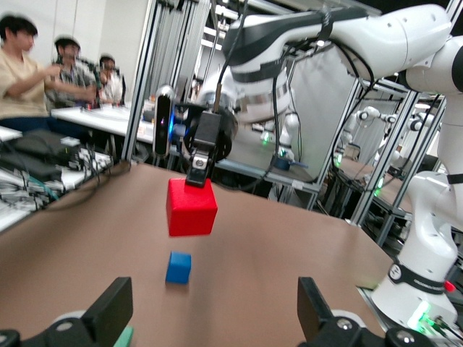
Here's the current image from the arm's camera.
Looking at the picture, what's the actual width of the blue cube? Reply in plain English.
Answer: About 5.1 centimeters across.
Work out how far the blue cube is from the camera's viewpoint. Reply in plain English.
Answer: The camera is 63.9 centimeters from the blue cube.
